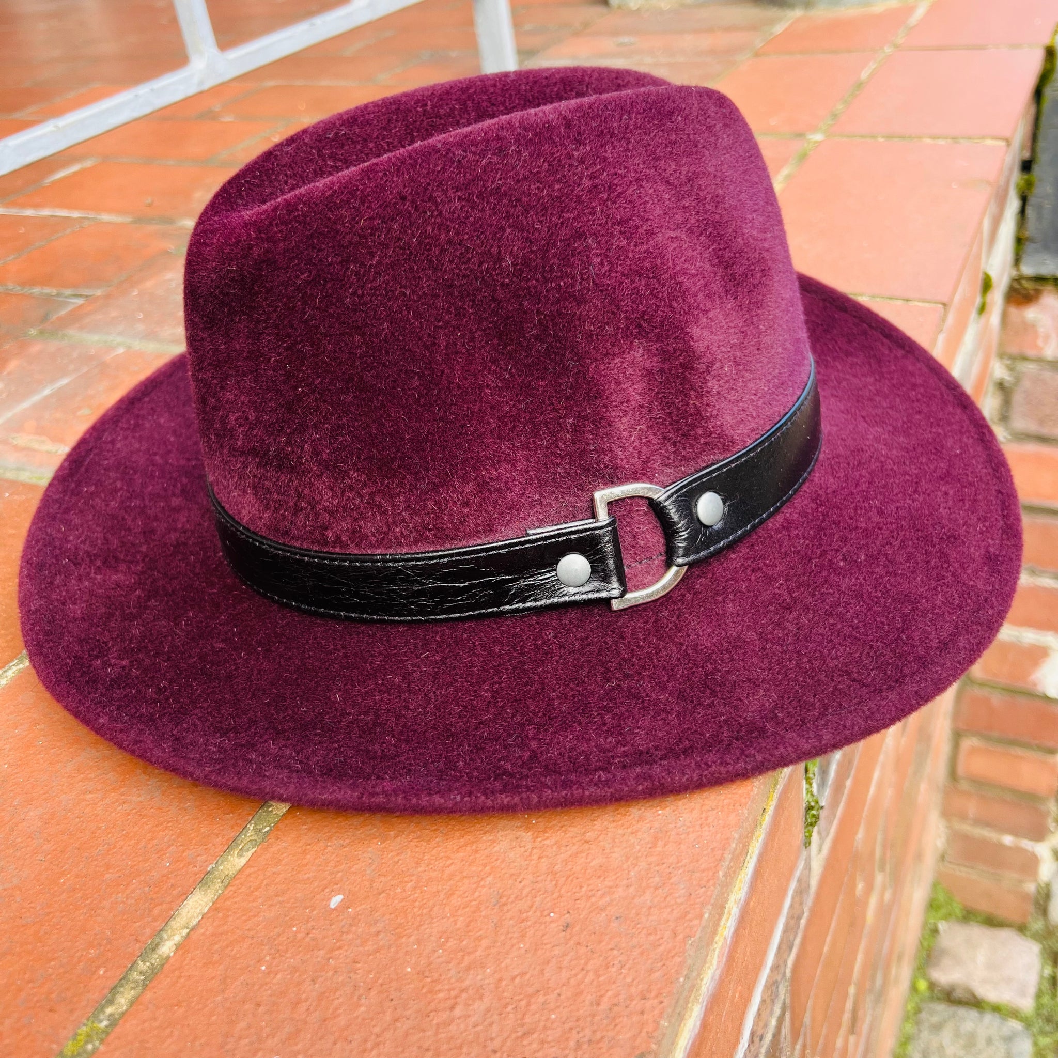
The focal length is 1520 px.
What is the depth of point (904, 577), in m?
0.502
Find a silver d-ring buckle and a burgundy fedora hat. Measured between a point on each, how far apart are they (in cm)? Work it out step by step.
Silver d-ring buckle: at (603, 515), depth ≈ 47.1 cm
Burgundy fedora hat: at (516, 476), depth ≈ 46.7 cm
Offset in the image plane ≈ 2.9 cm
Depth offset = 47.1 − 46.7 = 0.4 cm
Distance = √(offset in the image plane² + depth offset²) = √(2.9² + 0.4²) = 2.9 cm
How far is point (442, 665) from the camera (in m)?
0.484
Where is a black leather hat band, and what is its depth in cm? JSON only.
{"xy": [540, 550], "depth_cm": 47.3}
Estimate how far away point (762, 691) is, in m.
0.467
